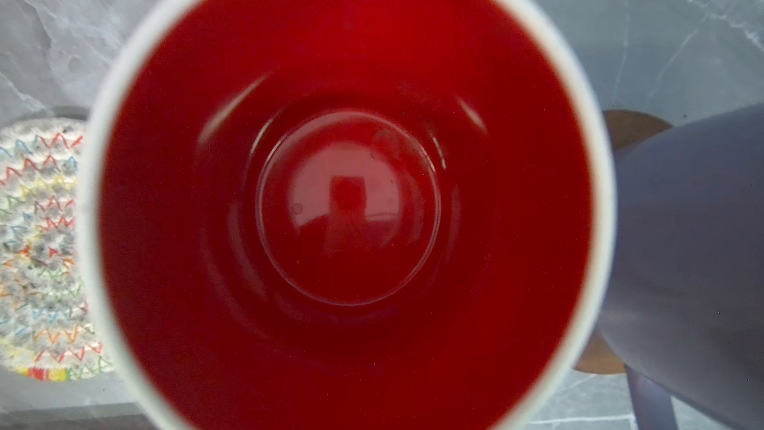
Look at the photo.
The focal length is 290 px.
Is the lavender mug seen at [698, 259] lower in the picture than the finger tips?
no
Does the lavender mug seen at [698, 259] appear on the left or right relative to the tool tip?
right
